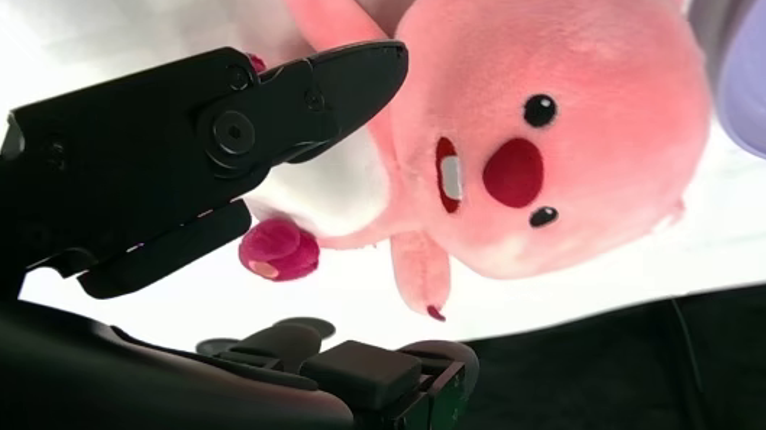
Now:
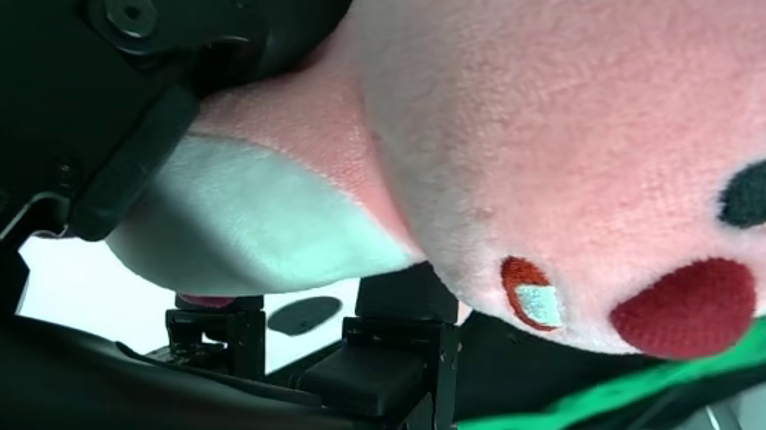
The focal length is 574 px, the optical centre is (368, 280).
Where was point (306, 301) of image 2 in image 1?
[317, 317]
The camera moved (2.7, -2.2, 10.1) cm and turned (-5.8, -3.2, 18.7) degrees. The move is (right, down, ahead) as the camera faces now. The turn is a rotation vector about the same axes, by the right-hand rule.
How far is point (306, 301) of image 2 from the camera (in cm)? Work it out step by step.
Same point in image 1: (317, 317)
Lens distortion: small
With the camera's turn undone = (317, 317) rotated by (5.8, 3.2, -18.7) degrees = (354, 269)
Shift in x = 354 − 306 = 48 px
Pixels from centre = 354 − 368 = -14 px
Depth = (focal length × move right − pixels from centre × move ahead) / shift = (574 × 2.7 − (-14) × 10.1) / 48 = (1549.8 − (-141.4)) / 48 = 1691.2 / 48 = 35.2 cm
